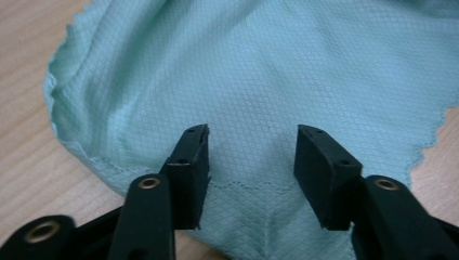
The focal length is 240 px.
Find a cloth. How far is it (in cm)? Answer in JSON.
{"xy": [253, 67], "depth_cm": 13.1}
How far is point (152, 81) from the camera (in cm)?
11.2
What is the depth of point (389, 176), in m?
0.108
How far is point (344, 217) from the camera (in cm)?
7.0
